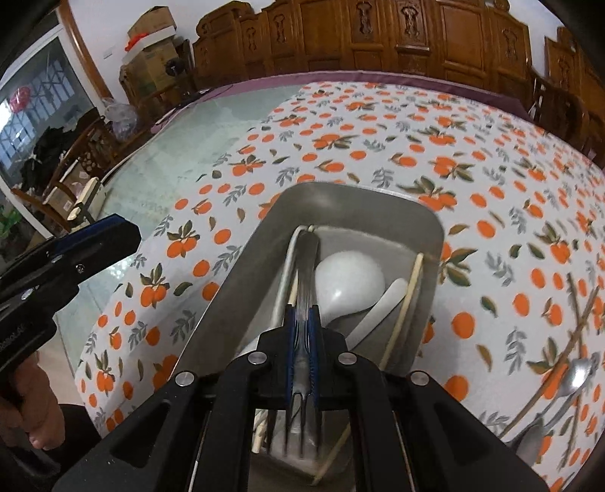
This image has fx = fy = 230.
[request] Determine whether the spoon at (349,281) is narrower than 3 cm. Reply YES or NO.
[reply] NO.
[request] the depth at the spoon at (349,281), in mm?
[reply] Approximately 159 mm.
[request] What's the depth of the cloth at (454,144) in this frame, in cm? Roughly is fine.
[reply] Approximately 25 cm.
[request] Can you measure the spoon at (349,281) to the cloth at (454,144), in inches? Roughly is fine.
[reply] Approximately 11 in.
